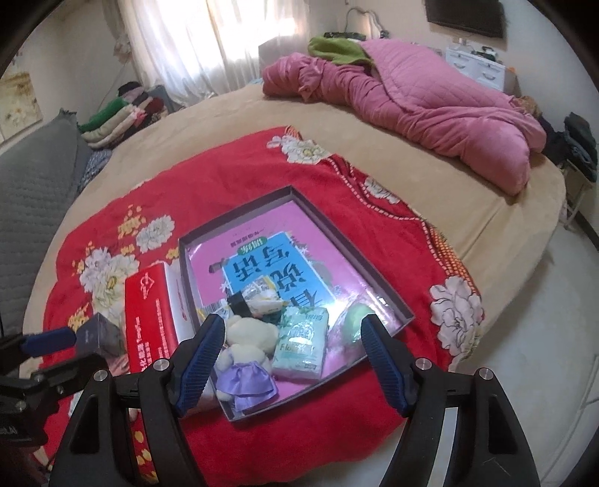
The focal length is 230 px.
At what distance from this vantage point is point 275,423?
0.659ft

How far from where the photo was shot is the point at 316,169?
444 millimetres

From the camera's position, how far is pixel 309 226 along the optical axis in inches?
14.63

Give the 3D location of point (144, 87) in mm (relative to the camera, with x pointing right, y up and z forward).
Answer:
(-1670, 1872, 1631)

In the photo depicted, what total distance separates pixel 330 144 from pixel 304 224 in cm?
32.0

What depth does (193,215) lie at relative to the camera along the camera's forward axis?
45.1 centimetres

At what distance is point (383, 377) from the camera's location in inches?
3.17

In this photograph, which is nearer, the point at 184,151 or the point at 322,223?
the point at 322,223

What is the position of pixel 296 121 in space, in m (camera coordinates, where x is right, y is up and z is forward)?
(0.004, 0.471, 0.709)

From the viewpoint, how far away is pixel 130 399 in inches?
2.20

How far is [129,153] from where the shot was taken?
958 millimetres

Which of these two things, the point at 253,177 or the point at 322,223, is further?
the point at 253,177

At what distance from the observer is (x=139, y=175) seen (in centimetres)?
68.3

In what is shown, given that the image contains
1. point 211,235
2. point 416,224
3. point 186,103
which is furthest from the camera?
point 186,103

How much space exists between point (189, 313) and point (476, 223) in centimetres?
48.2

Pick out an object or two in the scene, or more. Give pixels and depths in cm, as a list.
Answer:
- pale green tissue packet (301, 344): 22.6 cm
- purple skirt (246, 381): 19.9 cm
- tan bed (374, 157): 49.1 cm
- crumpled pink quilt (430, 105): 46.3 cm
- shallow box (389, 295): 25.4 cm

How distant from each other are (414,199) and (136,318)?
473mm

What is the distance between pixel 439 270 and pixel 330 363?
19.3 centimetres
